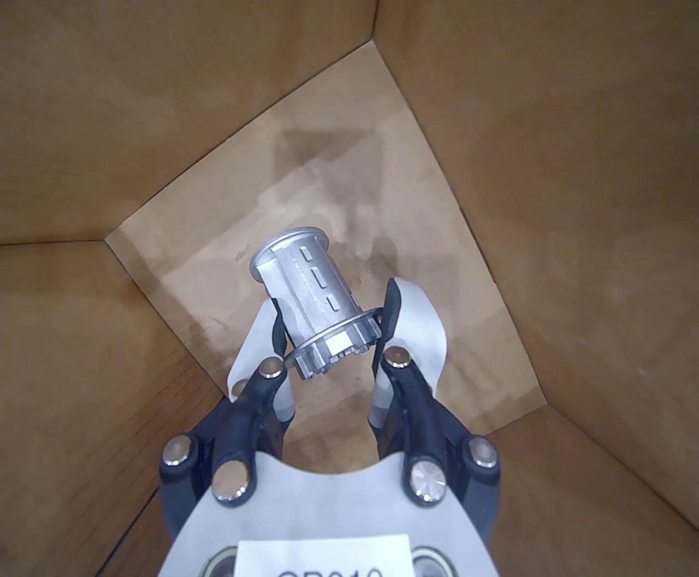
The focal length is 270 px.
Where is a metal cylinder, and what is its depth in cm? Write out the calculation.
Pixel: (310, 284)
Endpoints: (279, 235), (343, 357)
Size in the image = √((343 − 279)² + (357 − 235)²) = 138 px
Actual size ≈ 5.9 cm
Distance from the camera = focal length × actual size / size in the image = 270 × 5.9 / 138 = 11.5 cm
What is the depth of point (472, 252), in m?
0.188
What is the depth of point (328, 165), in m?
0.179
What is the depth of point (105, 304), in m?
0.160
